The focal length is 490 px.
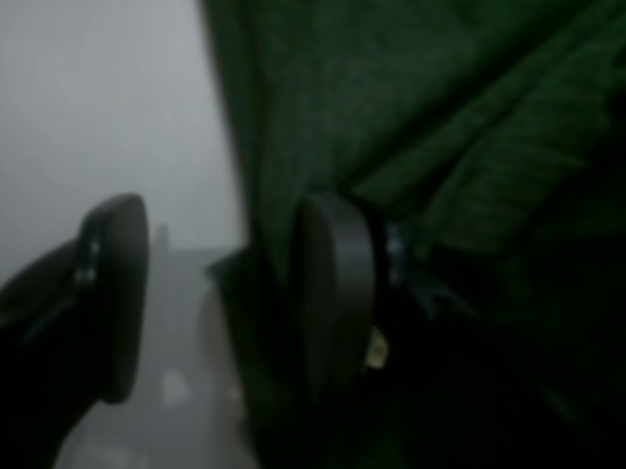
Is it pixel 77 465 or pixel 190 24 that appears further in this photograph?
pixel 77 465

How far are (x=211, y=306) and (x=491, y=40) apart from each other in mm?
112

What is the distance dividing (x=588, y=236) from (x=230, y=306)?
0.102 meters

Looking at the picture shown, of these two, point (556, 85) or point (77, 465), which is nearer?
point (556, 85)

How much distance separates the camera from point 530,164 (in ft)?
0.428

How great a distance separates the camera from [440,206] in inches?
5.33

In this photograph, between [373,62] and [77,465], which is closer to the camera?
[373,62]

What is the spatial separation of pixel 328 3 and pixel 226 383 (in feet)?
0.414

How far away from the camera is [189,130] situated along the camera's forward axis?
0.507 ft

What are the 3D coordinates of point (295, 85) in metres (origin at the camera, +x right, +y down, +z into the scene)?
(-0.005, -0.041, 0.137)

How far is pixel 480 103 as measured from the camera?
131mm

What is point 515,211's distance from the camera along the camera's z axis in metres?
0.134

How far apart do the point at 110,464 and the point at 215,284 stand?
4.04 inches

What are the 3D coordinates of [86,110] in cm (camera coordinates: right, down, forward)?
(-8.0, -4.4, 16.3)

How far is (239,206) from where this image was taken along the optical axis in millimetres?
155

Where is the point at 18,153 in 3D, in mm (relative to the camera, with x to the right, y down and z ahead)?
(-114, -32, 175)

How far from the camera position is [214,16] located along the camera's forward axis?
0.466 ft

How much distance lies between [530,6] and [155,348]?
155 mm

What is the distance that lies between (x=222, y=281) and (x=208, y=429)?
61mm

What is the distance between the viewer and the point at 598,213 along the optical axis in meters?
0.133

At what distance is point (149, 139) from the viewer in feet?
0.521
